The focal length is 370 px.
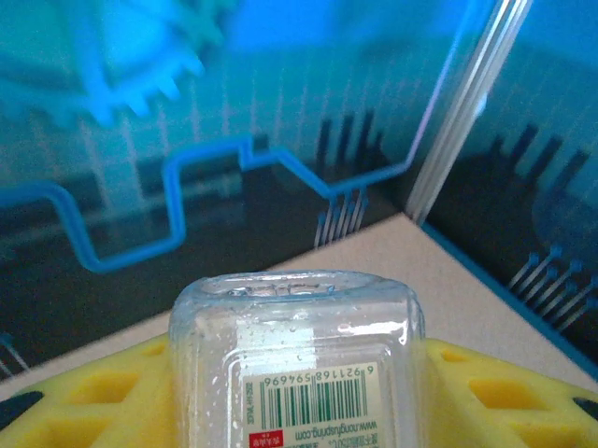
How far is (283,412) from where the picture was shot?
0.230ft

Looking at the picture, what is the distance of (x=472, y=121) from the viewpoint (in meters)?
0.683

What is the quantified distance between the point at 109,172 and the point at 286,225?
310 millimetres

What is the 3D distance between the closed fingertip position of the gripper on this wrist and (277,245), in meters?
0.564

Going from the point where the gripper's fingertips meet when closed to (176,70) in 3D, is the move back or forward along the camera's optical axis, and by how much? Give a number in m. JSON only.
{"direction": "forward", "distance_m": 0.273}

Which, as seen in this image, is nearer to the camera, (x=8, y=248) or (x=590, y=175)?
(x=8, y=248)

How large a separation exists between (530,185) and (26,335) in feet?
2.656

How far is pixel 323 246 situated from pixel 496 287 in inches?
14.27

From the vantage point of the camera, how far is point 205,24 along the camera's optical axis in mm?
353

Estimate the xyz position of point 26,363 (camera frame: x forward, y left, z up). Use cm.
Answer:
(49.4, 37.4, -19.2)

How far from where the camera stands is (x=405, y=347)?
0.079m

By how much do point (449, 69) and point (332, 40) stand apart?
0.900 ft

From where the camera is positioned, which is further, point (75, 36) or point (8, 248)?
point (8, 248)

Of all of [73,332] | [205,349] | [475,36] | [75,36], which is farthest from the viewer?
[475,36]

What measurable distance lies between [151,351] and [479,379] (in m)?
0.068

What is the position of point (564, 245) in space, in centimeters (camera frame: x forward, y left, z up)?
(62.1, -45.9, -3.7)

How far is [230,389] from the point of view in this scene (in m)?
0.070

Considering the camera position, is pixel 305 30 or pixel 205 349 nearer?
pixel 205 349

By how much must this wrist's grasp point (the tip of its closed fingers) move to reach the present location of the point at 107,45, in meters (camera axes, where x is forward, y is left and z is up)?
(0.225, 0.170, 0.192)

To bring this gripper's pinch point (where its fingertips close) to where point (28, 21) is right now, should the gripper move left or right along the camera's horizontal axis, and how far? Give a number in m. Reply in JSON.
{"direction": "left", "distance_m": 0.211}

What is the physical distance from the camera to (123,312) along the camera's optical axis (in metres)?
0.540

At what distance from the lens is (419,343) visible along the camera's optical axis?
8.1 centimetres

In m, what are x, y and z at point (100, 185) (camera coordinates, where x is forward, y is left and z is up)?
(0.397, 0.218, 0.042)

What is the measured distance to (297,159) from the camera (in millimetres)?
547

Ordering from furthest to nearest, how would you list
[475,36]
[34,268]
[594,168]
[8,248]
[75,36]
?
[475,36] → [594,168] → [34,268] → [8,248] → [75,36]

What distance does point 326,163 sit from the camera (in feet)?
1.942

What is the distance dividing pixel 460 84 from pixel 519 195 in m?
0.230
